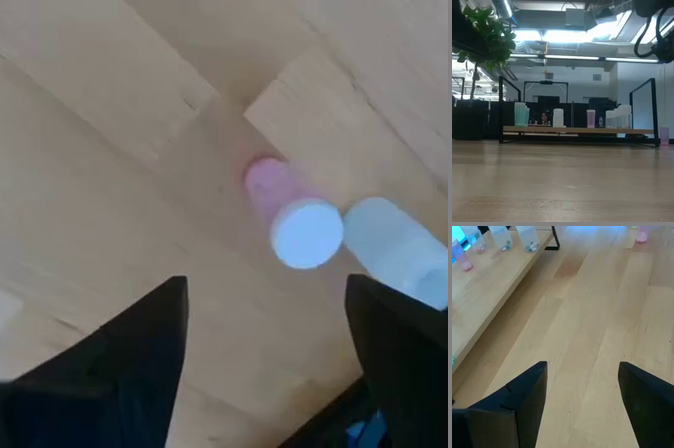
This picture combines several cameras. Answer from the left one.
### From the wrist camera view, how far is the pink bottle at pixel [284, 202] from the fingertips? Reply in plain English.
0.050 metres in a straight line.

